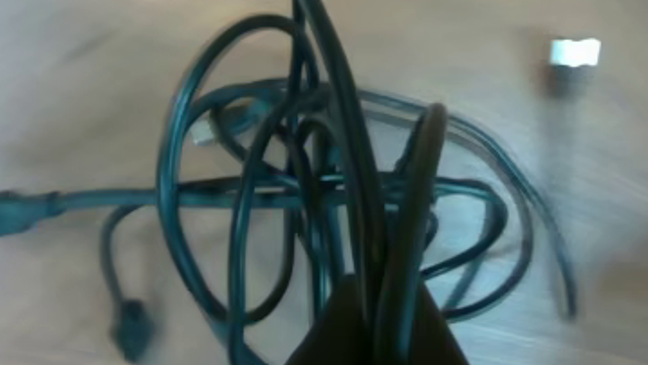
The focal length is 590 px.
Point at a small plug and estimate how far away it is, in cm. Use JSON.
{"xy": [134, 329], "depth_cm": 20.4}
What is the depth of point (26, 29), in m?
0.182
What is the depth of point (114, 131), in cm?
19.6
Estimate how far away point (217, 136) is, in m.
0.211
